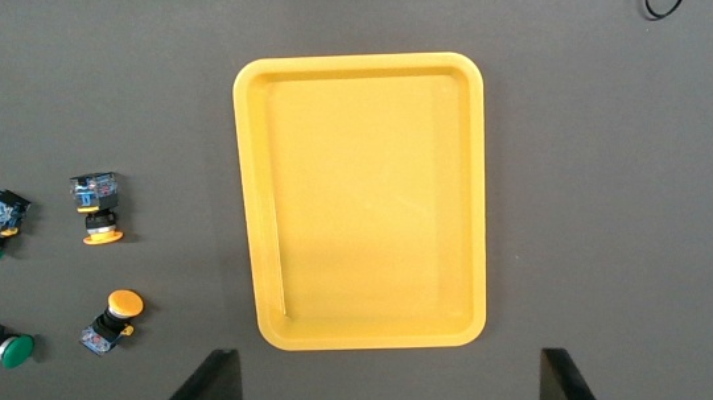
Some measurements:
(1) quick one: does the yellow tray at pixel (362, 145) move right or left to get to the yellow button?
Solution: left
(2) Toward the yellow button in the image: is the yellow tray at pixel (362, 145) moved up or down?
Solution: down
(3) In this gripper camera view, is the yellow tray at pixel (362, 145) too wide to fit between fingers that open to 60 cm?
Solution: no
